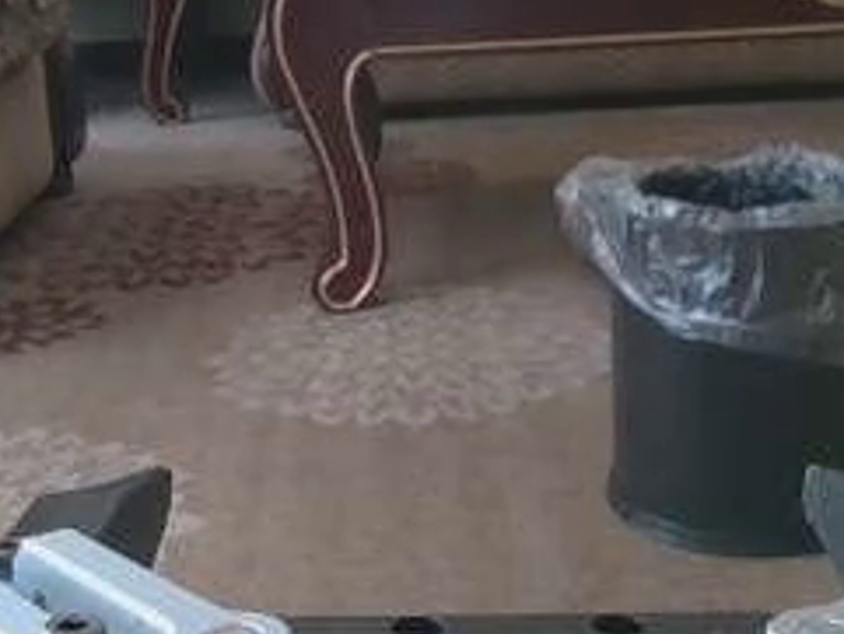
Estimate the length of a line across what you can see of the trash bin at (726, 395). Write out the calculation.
Physical size ≈ 33.4 cm
Edge pixels: (726, 159), (726, 551)
Size in the image = 551 − 159 = 392 px
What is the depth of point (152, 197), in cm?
229.2
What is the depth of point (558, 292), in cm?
170.8
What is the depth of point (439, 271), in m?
1.817
